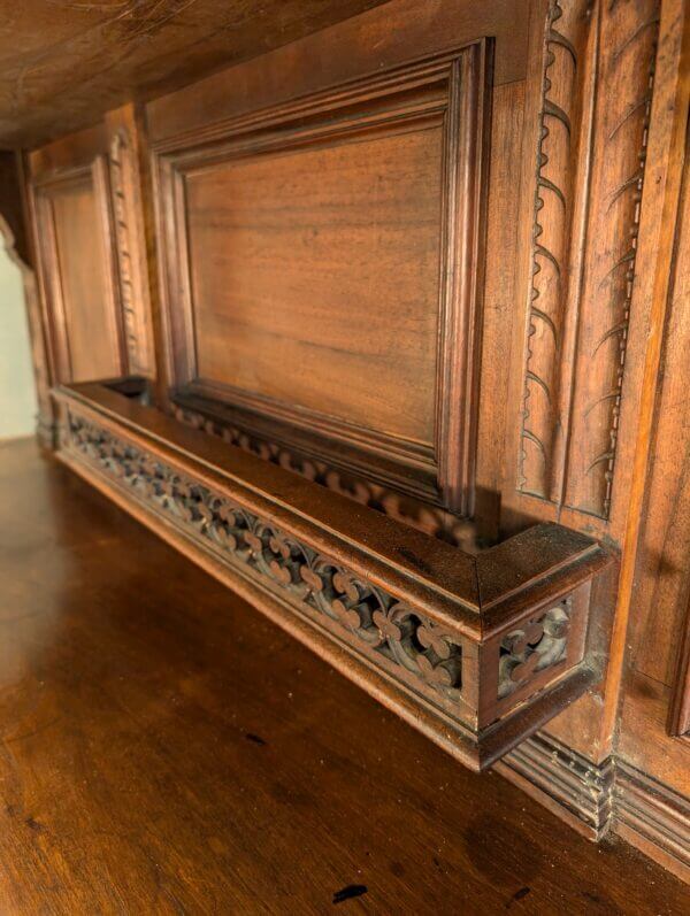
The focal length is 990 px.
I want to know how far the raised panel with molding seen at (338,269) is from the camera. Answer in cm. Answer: 79.6 centimetres
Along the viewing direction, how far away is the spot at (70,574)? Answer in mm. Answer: 986 millimetres
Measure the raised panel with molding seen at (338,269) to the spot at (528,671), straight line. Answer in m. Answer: 0.360 metres
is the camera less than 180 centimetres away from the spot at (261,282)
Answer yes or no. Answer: yes
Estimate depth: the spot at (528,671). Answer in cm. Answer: 60.9 centimetres
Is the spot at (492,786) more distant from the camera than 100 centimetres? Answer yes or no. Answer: no
